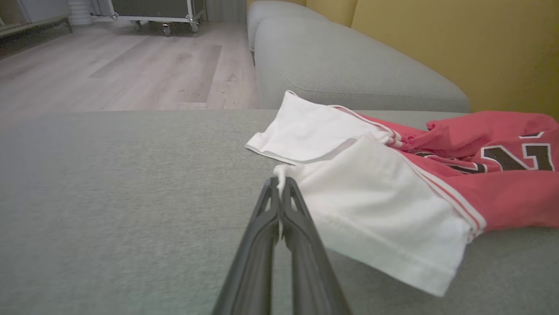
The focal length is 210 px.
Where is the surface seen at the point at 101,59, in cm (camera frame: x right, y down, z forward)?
(-123.5, -74.6, 142.8)

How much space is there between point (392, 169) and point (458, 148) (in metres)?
0.144

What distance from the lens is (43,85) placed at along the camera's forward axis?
108.9 centimetres

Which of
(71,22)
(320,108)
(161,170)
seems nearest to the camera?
(161,170)

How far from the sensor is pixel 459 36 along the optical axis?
0.651 m

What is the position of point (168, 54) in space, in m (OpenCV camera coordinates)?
(-0.853, -0.863, 1.617)

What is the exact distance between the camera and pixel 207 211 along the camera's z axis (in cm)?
15.9

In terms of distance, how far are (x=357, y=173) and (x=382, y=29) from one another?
4.054ft

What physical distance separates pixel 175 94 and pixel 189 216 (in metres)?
1.171

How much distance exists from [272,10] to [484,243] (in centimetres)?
175.7

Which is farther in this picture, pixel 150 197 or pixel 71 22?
pixel 71 22

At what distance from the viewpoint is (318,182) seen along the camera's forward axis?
0.111m

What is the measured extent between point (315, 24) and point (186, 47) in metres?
1.286

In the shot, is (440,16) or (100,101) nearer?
(440,16)

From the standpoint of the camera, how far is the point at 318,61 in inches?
22.75

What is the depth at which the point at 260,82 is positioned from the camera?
0.867 meters

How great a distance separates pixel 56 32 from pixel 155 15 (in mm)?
1000

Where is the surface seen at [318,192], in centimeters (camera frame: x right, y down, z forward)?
(2.0, 1.3, 11.1)

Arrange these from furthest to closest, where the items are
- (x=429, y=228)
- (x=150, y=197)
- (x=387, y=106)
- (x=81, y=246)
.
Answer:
(x=387, y=106)
(x=150, y=197)
(x=81, y=246)
(x=429, y=228)

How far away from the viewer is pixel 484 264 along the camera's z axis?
142 mm

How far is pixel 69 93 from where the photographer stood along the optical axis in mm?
1040

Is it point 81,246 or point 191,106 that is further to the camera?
point 191,106

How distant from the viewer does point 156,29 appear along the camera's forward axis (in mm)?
2229
